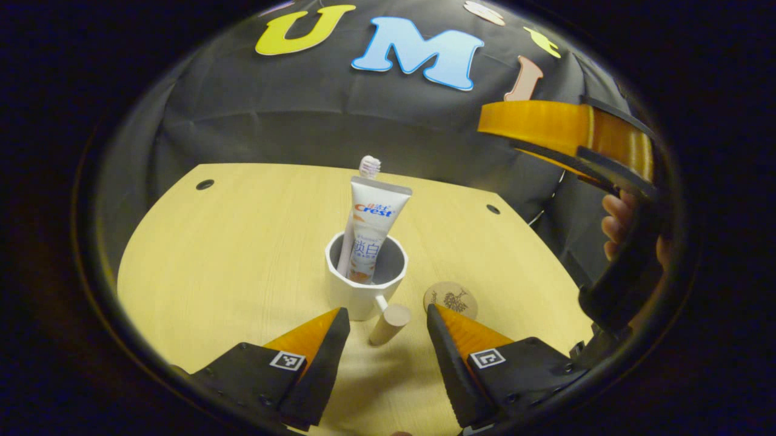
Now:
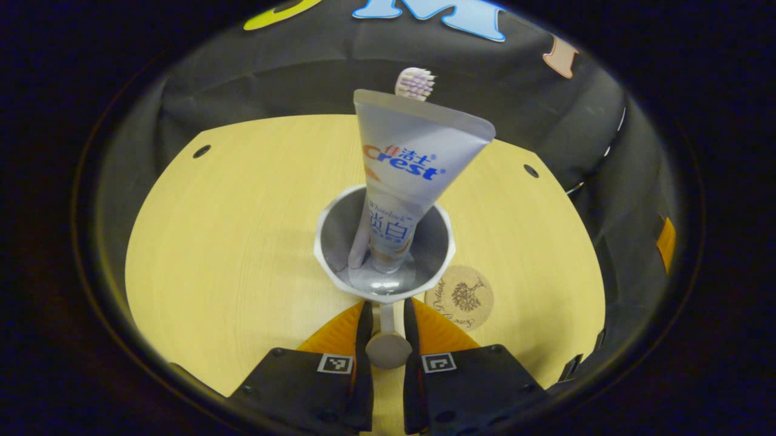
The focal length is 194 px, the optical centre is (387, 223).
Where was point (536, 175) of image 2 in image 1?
[498, 212]
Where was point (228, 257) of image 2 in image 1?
[251, 278]
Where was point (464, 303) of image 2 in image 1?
[455, 306]
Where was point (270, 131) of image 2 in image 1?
[274, 175]
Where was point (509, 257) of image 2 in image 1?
[482, 273]
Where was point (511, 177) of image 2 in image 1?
[477, 217]
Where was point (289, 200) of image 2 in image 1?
[305, 235]
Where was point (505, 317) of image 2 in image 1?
[489, 315]
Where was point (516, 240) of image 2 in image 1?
[485, 261]
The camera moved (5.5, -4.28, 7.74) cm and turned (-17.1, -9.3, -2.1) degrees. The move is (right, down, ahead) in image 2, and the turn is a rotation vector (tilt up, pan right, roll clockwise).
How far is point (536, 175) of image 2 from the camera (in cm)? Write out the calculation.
In image 1: (498, 212)
Lens distortion: too large to triangulate
Depth by eye ≈ 44.2 cm
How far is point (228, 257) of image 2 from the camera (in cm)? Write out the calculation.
In image 1: (251, 278)
Lens distortion: too large to triangulate
Depth by eye ≈ 20.0 cm
